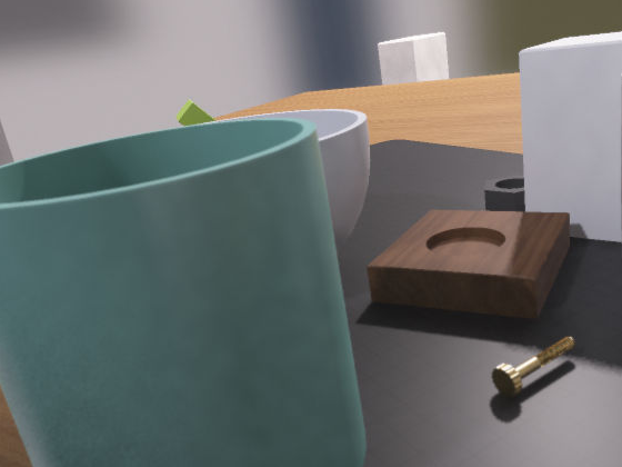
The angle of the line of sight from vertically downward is 72 degrees.
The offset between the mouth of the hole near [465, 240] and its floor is 0.5 cm.
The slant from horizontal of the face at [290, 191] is 90 degrees.
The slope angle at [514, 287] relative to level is 90 degrees.
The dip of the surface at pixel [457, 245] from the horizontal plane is 0 degrees.
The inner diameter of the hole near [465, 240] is 3.5 cm.
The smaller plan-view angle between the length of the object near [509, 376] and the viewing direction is 63 degrees.
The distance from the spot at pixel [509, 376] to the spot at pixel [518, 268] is 6.0 cm.
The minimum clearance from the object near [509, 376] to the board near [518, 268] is 2.5 cm.
